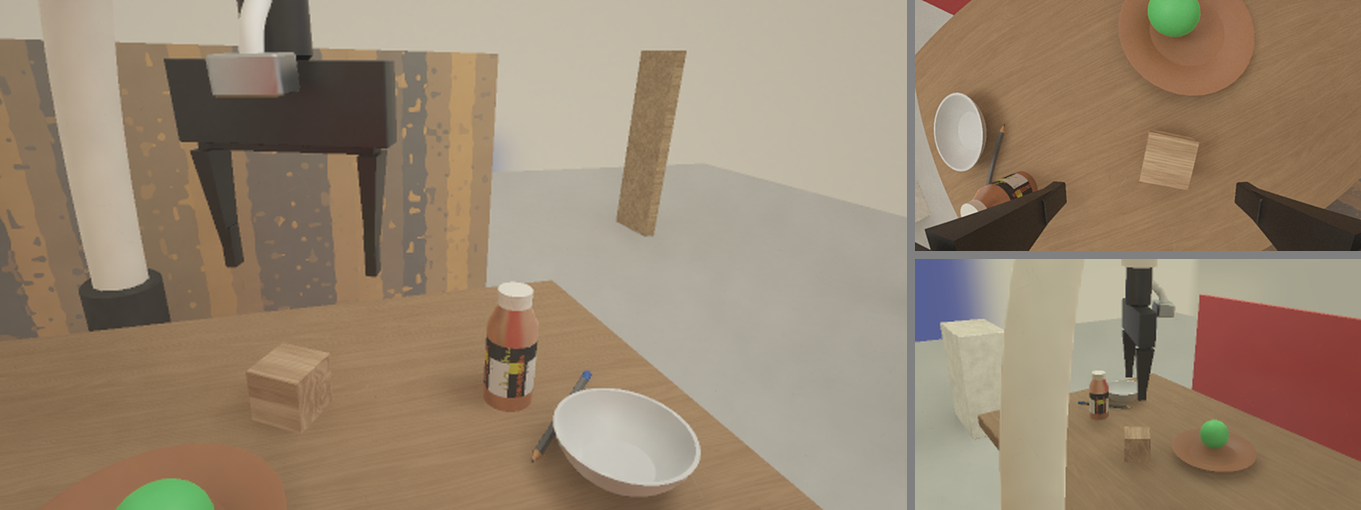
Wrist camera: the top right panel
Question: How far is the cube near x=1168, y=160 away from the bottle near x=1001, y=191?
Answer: Measured in 3D, the distance from the cube near x=1168, y=160 to the bottle near x=1001, y=191 is 17.6 centimeters.

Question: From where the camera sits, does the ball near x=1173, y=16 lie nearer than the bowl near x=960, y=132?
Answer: Yes

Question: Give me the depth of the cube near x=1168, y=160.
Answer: The cube near x=1168, y=160 has a depth from the camera of 21.9 centimeters.

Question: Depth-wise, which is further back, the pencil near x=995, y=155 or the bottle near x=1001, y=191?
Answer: For the pencil near x=995, y=155 versus the bottle near x=1001, y=191, the deeper object is the pencil.

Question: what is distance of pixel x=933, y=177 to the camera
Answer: Relative to the camera, pixel x=933, y=177 sits at a depth of 115.5 centimeters.

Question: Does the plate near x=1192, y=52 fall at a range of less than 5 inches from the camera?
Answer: No

